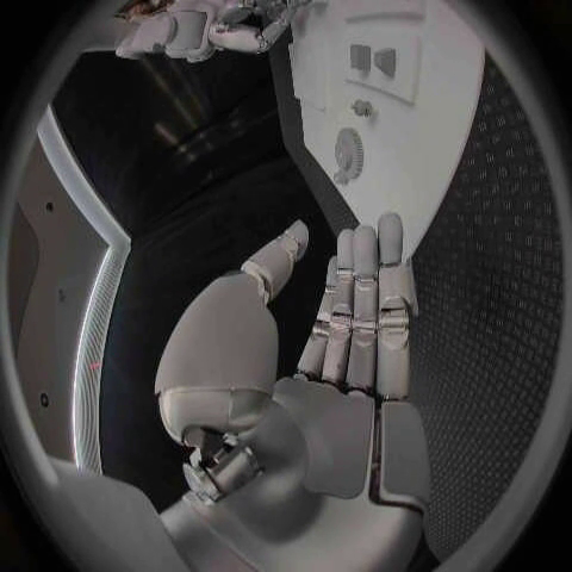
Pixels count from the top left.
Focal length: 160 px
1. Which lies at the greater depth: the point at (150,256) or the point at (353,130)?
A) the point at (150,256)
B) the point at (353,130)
A) the point at (150,256)
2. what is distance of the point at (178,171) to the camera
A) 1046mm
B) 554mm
A) 1046mm
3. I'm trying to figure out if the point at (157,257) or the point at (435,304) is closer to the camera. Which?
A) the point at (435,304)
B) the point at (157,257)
A) the point at (435,304)
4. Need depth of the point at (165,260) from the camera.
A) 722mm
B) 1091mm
B) 1091mm
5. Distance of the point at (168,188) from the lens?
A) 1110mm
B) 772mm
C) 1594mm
A) 1110mm
